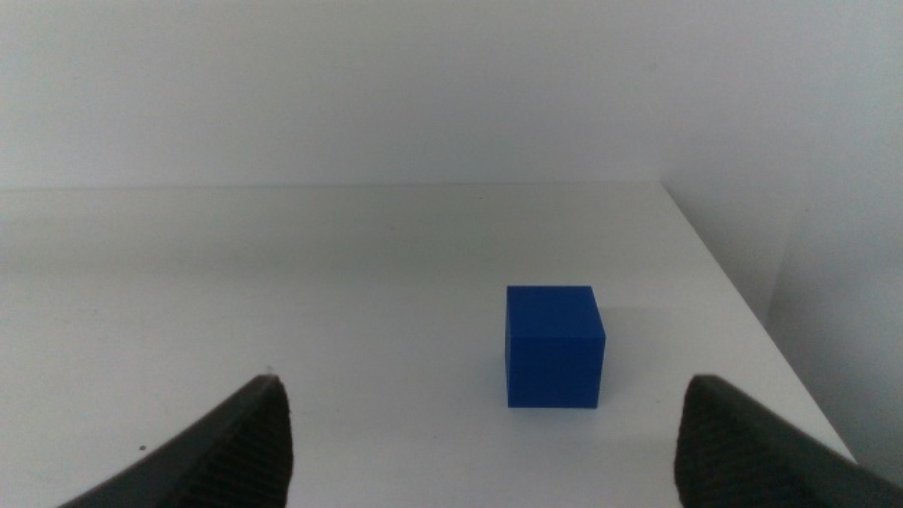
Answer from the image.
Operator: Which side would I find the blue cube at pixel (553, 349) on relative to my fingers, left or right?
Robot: right
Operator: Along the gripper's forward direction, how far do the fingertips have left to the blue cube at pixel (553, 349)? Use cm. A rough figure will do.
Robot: 20 cm
